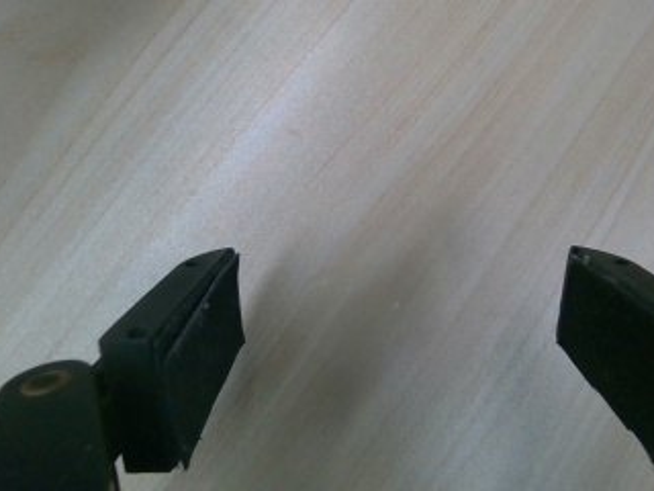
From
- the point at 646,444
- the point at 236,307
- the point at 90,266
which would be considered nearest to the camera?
the point at 646,444

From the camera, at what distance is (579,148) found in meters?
0.14

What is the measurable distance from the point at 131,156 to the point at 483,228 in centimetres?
10.5

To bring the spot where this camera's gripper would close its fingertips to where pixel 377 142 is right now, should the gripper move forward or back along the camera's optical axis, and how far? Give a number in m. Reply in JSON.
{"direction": "forward", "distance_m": 0.021}

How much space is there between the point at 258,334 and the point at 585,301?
83 millimetres

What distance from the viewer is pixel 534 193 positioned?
0.444 ft

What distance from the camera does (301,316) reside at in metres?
0.13

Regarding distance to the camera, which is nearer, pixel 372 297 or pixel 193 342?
pixel 193 342

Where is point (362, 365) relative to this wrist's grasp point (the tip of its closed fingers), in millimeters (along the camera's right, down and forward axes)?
(-7, 27, 15)

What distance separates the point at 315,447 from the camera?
0.12 meters

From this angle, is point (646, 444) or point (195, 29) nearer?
point (646, 444)

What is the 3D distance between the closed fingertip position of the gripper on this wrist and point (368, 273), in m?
0.02

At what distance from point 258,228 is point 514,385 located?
89 mm

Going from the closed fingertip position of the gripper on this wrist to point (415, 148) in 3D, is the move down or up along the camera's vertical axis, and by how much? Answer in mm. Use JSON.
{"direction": "up", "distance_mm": 37}

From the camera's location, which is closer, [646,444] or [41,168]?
[646,444]

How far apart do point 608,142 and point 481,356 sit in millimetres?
82

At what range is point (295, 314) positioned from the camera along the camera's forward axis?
0.420 ft

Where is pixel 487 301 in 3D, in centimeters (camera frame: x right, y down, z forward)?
(4.9, 1.7, 13.2)

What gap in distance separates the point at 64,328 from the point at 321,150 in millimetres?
86

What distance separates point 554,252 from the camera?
134 millimetres

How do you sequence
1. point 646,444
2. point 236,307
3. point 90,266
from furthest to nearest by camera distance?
point 90,266, point 236,307, point 646,444

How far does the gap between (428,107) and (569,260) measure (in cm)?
6.8

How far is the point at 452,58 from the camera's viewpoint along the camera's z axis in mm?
137

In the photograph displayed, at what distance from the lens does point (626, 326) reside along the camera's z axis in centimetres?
7.3

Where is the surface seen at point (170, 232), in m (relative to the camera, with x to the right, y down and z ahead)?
(-0.044, -0.004, 0.128)

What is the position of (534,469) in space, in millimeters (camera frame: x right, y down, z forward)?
(62, 67, 128)

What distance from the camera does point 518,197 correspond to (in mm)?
135
